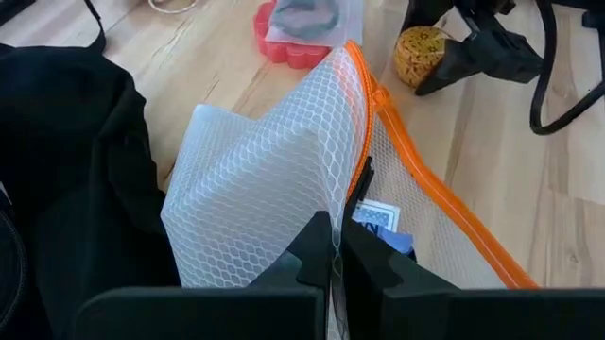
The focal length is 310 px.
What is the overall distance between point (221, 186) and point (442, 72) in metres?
0.239

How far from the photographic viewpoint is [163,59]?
0.368 m

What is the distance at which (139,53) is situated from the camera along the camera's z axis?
0.373m

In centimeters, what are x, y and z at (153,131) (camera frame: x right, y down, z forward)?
(-15.5, -4.2, 31.3)

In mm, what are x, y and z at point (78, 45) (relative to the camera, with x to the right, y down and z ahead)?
(-285, -160, 381)

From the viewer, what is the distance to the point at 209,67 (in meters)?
0.360

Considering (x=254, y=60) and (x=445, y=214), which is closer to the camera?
(x=445, y=214)

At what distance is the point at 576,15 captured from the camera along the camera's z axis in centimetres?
39.7

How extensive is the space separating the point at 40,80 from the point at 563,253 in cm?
44.4

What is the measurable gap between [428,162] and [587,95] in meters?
0.193

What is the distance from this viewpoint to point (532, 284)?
23.0cm

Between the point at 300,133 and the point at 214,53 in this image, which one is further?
the point at 214,53

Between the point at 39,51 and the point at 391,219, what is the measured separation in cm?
32.8

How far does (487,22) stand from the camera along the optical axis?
0.242 metres

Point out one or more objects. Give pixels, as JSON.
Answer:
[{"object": "white mesh pouch", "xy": [274, 179]}]

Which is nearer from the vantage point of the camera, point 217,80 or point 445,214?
point 445,214

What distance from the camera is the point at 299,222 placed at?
0.130m

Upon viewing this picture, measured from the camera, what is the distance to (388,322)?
0.180 feet
